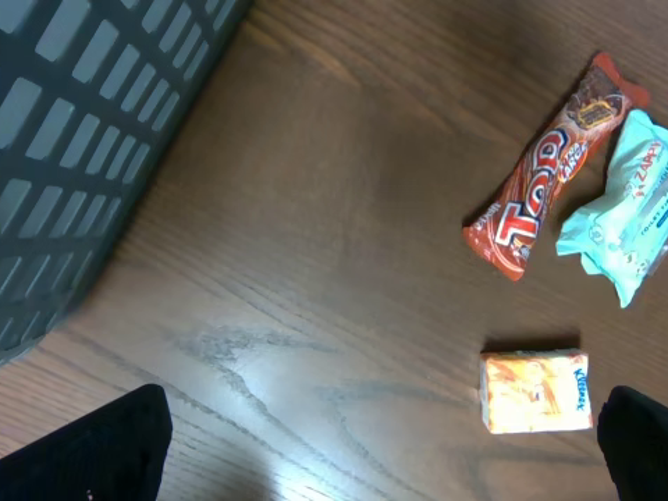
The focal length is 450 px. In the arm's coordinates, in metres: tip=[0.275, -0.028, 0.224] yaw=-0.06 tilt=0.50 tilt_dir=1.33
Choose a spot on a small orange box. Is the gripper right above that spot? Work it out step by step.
Small orange box: at (536, 395)
Going straight down, the gripper lands at: (349, 309)
Error right in the picture ≈ 0.127 m
Error up in the picture ≈ -0.056 m
Picture right, in the arm's axes = (cos(yaw), sin(yaw)) = (cos(-0.06), sin(-0.06)) = (0.998, -0.060)
Picture up, in the arm's axes = (-sin(yaw), cos(yaw)) = (0.060, 0.998)
Move = error right · picture right + error up · picture up = 0.127 · (0.998, -0.060) + (-0.056) · (0.060, 0.998) = (0.123, -0.064) m
Goal = tip + move = (0.275, -0.028) + (0.123, -0.064) = (0.398, -0.092) m
Length of the move = √(0.123² + (-0.064)²) = 0.139 m
Lined up (within 0.02 m)? 0.139 ≥ 0.02, so no
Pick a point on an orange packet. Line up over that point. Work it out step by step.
Orange packet: at (501, 234)
Going straight down, the gripper lands at: (349, 309)
Error right in the picture ≈ 0.104 m
Error up in the picture ≈ 0.054 m
Picture right, in the arm's axes = (cos(yaw), sin(yaw)) = (cos(-0.06), sin(-0.06)) = (0.998, -0.060)
Picture up, in the arm's axes = (-sin(yaw), cos(yaw)) = (0.060, 0.998)
Move = error right · picture right + error up · picture up = 0.104 · (0.998, -0.060) + 0.054 · (0.060, 0.998) = (0.107, 0.048) m
Goal = tip + move = (0.275, -0.028) + (0.107, 0.048) = (0.382, 0.020) m
Length of the move = √(0.107² + 0.048²) = 0.117 m
Already lined up (within 0.02 m)? 0.117 ≥ 0.02, so no
